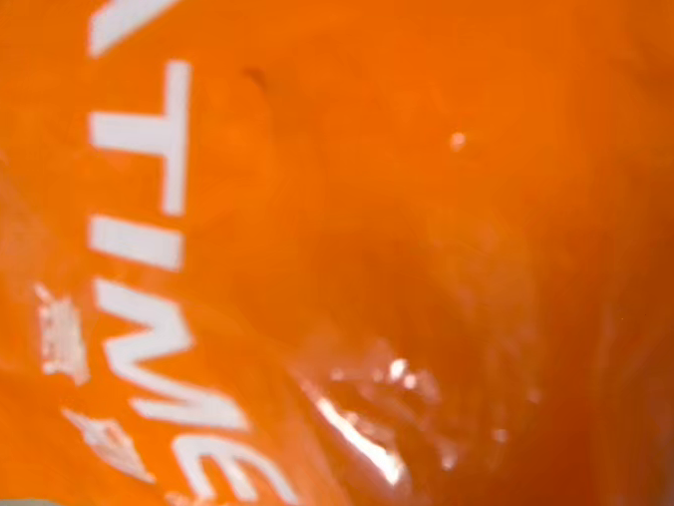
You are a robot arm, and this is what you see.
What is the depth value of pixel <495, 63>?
approx. 6.0 cm
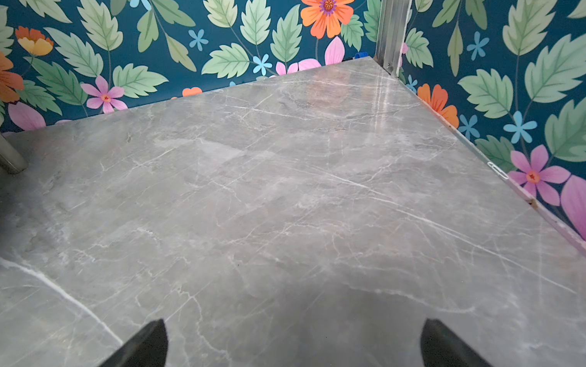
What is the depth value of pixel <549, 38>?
approx. 23.5 cm
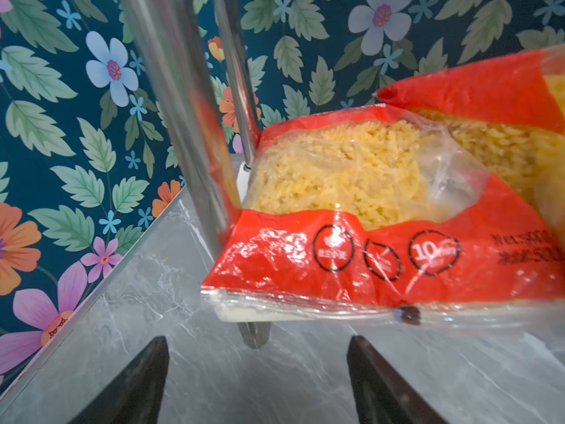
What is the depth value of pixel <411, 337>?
approx. 18.6 cm
